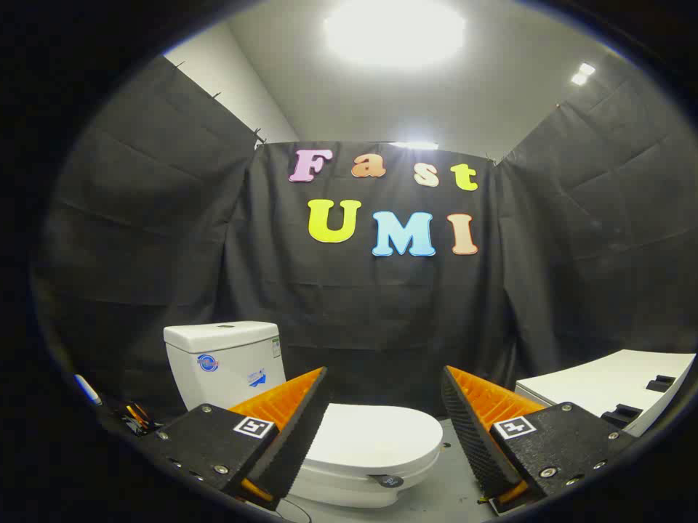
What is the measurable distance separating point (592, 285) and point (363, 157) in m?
1.710

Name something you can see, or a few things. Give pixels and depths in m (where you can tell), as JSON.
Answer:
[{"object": "white cistern", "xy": [223, 361], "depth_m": 0.460}, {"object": "white table", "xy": [605, 385]}]

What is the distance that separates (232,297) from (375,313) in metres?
0.824

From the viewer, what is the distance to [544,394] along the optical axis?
0.896ft

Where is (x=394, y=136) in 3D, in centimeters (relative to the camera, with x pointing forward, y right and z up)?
(256.4, 48.4, 179.5)

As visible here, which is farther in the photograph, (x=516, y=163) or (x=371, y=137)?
(x=371, y=137)

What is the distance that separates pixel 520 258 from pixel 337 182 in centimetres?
128.0

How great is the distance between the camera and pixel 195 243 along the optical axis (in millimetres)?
1165

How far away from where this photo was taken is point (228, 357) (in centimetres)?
47.8

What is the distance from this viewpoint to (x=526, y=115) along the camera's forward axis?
156.4 cm

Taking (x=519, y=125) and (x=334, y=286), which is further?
(x=519, y=125)

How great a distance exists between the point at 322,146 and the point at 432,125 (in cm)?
149.1

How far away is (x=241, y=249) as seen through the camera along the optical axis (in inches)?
53.35

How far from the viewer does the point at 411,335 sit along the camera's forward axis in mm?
1176

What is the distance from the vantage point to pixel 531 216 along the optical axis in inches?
40.90

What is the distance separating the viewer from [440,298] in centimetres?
123.4

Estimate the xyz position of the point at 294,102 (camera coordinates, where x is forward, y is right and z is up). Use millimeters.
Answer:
(2283, -813, 2252)

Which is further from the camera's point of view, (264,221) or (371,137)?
(371,137)
